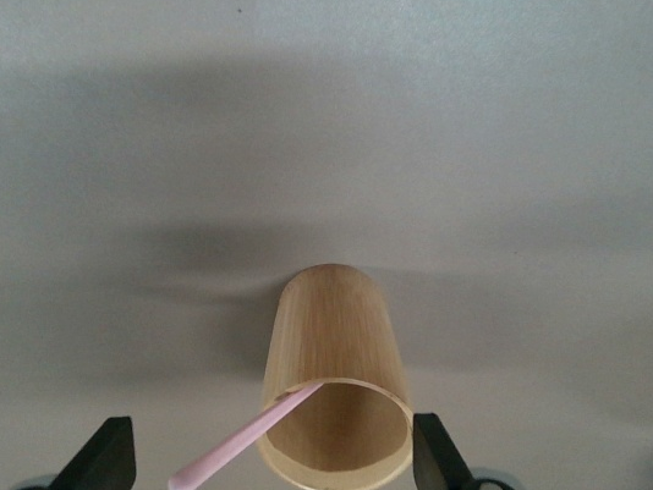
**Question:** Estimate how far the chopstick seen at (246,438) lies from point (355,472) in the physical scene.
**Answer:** 10.3 centimetres

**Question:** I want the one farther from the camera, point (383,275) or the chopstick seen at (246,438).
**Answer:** Point (383,275)

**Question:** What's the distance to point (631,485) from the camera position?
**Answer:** 42.1 centimetres

